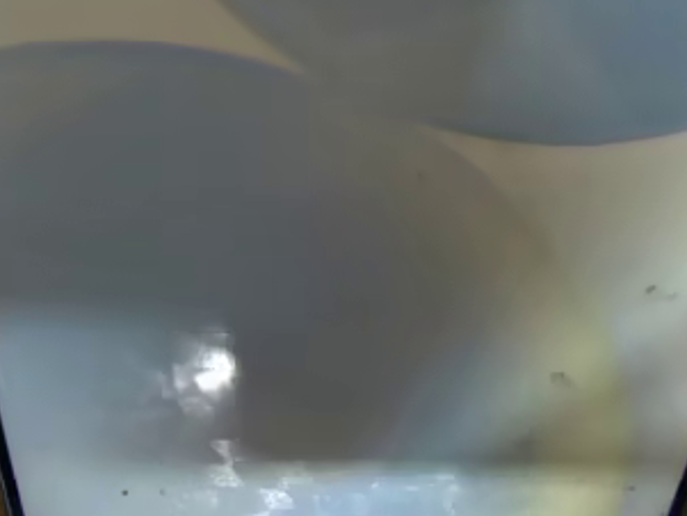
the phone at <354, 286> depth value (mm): 72
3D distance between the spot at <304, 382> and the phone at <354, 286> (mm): 12
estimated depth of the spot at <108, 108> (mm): 64
